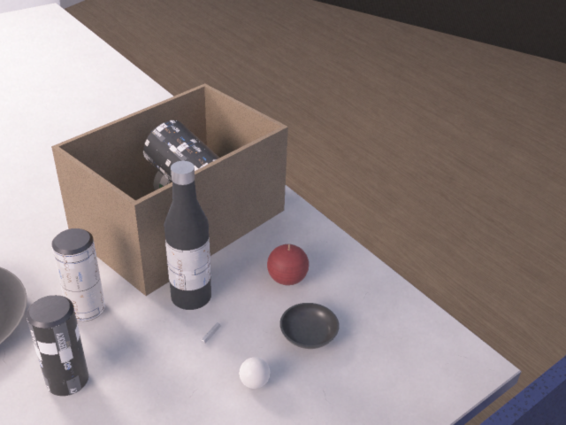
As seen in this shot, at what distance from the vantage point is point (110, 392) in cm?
87.2

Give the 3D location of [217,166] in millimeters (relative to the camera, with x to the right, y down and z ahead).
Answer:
(-97, -67, 995)

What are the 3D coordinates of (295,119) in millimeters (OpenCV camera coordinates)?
(57, -412, 2970)

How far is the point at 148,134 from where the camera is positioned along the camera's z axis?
3.713ft

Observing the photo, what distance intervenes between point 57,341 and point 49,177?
1.682ft

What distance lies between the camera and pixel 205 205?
1.017 metres

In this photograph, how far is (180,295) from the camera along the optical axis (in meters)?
0.974

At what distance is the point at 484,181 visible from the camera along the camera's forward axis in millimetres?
2638

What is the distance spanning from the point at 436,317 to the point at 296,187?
1.600 m

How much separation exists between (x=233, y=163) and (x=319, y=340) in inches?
11.56

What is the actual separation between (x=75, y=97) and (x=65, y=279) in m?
0.673

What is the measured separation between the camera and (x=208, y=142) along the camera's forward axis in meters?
1.246

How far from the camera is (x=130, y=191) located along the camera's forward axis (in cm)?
116.2

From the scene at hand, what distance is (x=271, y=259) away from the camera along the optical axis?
1011mm

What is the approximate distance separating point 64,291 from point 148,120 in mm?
328

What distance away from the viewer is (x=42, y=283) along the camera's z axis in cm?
102.3

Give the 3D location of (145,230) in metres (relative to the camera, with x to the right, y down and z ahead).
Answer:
(-0.191, 0.025, 0.943)
